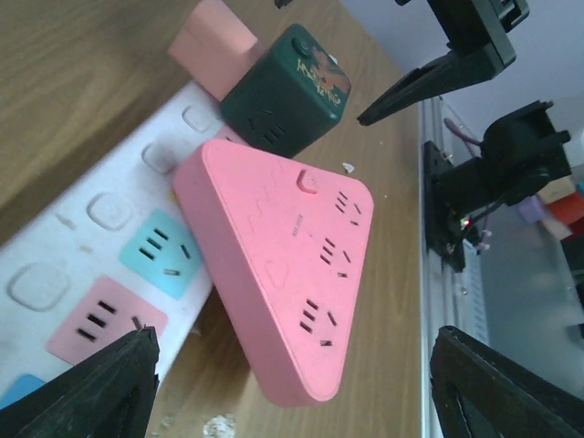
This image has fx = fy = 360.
Lining up the fingers on the dark green cube adapter means moving them 0.2 centimetres to the left and 4.7 centimetres up.
Right now, the long white power strip at (96, 244) is 10.2 centimetres from the gripper tips.
The approach-axis offset between the TCP and the dark green cube adapter is 14.2 centimetres.
